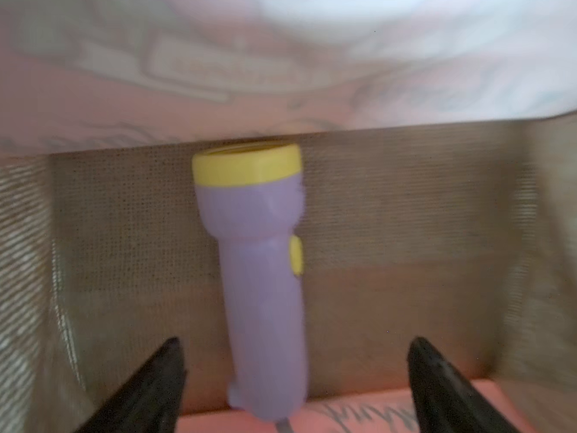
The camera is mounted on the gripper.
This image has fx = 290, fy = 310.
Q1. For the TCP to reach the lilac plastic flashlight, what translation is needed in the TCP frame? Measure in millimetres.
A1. left: 20; up: 36; forward: 45

